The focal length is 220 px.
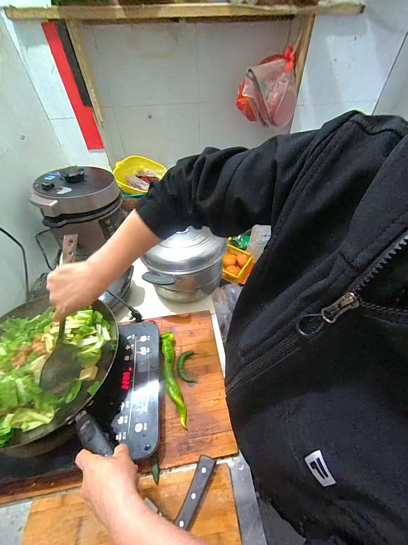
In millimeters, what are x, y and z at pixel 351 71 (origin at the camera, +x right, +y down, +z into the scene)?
(669, -909, 1018)

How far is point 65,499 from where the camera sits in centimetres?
42.1

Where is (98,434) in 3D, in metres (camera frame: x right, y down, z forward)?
(-0.172, 0.266, 0.363)

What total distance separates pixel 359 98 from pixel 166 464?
64.05 inches

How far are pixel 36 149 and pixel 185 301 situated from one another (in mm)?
1041

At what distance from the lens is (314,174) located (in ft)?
0.66

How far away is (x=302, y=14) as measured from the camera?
0.85 m

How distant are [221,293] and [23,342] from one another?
3.570 feet

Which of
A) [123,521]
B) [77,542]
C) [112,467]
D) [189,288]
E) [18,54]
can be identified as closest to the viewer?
[123,521]

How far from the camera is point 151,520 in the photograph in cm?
24.3

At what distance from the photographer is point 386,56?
97.5 cm

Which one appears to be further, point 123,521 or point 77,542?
point 77,542

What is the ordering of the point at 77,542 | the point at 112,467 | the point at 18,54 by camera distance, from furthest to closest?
the point at 18,54 → the point at 77,542 → the point at 112,467

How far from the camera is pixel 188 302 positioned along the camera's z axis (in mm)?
769

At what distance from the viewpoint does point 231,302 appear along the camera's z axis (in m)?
1.36

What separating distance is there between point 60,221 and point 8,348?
0.42 metres

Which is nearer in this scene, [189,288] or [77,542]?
[77,542]

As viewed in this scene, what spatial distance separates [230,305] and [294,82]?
114.3cm

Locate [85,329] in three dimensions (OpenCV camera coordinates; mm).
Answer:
(-285, 138, 538)

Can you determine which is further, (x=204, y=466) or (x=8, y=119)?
(x=8, y=119)

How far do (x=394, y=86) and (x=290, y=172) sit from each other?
57.26 inches

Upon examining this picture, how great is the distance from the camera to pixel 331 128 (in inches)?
7.83

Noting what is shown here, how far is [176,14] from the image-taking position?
2.937ft
